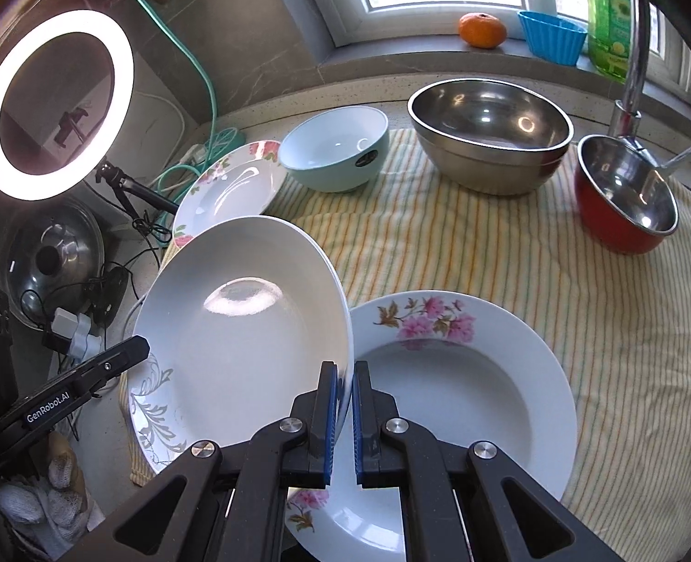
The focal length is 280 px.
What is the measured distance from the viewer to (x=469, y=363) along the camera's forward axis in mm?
161

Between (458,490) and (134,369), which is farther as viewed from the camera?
(134,369)

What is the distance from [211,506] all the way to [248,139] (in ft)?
1.948

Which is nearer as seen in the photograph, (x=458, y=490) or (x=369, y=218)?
(x=458, y=490)

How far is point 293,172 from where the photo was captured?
0.782ft

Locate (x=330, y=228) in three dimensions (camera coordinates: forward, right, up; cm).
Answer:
(26.2, -1.4, 4.9)

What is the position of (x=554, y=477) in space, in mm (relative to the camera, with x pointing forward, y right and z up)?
(101, 123, -111)

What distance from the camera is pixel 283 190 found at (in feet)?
1.046

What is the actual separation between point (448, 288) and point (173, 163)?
2.060 ft

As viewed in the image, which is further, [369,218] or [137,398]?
[369,218]

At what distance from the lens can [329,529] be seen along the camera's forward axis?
0.436ft

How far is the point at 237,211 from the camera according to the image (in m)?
0.329

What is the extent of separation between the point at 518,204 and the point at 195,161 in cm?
54.0

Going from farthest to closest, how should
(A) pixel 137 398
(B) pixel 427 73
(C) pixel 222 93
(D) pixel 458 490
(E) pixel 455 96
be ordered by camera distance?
(C) pixel 222 93
(B) pixel 427 73
(E) pixel 455 96
(A) pixel 137 398
(D) pixel 458 490

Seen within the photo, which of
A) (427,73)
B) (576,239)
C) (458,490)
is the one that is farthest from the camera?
(427,73)

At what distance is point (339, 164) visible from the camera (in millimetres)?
218

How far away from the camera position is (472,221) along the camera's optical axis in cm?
21.9

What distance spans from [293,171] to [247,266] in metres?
0.106

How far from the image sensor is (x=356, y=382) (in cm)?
10.1

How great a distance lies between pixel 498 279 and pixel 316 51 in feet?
1.543

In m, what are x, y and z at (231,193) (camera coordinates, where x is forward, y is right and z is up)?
(0.352, -0.153, 0.120)

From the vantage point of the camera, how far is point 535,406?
129 mm

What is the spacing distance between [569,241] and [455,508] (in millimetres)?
231
